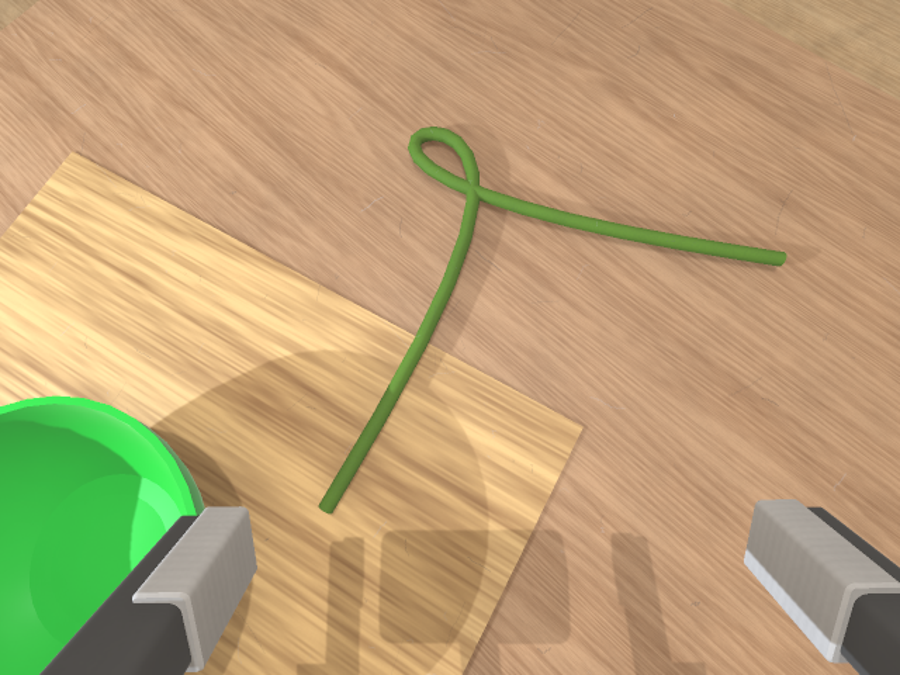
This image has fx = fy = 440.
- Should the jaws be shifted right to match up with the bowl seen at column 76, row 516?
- No.
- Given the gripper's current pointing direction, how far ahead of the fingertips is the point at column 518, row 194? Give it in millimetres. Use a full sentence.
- The forward offset of the point at column 518, row 194 from the gripper's fingertips along the gripper's pointing direction is 161 mm.
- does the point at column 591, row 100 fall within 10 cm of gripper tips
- No.
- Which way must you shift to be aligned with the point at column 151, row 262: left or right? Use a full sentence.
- The lateral correction needed for the point at column 151, row 262 is to the left.
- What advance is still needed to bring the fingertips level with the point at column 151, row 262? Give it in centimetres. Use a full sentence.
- The remaining forward travel before the fingers are even with the point at column 151, row 262 is 15.6 cm.
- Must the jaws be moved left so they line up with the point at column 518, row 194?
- No.
